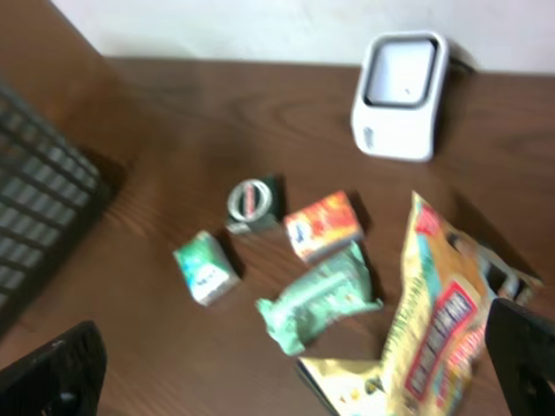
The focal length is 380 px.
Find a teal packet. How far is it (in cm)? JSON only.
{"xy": [328, 295], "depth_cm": 35.6}
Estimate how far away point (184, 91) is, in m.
0.685
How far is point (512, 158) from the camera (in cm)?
39.5
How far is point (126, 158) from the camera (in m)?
0.651
